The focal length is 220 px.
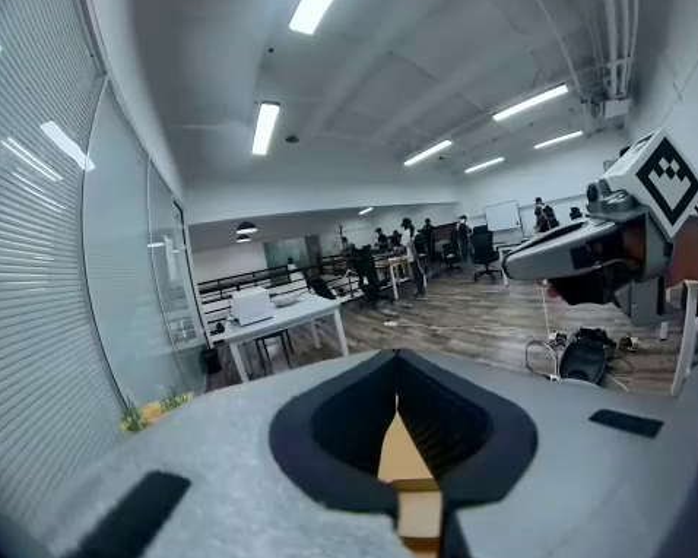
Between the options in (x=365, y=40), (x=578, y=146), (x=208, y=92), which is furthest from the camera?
(x=578, y=146)

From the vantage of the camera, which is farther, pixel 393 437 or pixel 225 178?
pixel 225 178

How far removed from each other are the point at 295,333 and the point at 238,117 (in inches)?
144.12

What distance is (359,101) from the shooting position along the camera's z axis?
3.093 m

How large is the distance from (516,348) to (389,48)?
3.939m

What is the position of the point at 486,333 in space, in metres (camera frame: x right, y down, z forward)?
(1.541, 0.683, 2.214)

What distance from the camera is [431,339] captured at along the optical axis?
8.291ft

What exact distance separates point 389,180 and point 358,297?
312.9 centimetres

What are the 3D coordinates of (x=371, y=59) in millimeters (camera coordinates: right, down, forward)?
(169, -2985, 2125)

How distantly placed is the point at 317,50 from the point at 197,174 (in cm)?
293.4

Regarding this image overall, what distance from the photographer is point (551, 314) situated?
2.013m

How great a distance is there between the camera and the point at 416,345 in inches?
98.11

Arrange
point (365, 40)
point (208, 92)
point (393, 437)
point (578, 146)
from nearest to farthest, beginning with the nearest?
1. point (393, 437)
2. point (365, 40)
3. point (208, 92)
4. point (578, 146)

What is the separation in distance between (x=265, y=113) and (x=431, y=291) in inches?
166.30

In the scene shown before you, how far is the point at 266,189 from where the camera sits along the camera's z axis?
4.093 metres

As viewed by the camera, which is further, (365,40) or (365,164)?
(365,164)

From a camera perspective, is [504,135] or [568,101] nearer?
[568,101]

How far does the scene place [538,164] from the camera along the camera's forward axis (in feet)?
13.560

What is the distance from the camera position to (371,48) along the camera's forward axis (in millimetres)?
1942

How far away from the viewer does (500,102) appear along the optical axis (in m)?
2.918

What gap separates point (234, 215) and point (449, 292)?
14.322 ft

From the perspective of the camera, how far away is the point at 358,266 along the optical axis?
412.1 centimetres

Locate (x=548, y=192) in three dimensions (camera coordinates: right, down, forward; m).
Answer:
(5.406, -2.244, 4.180)
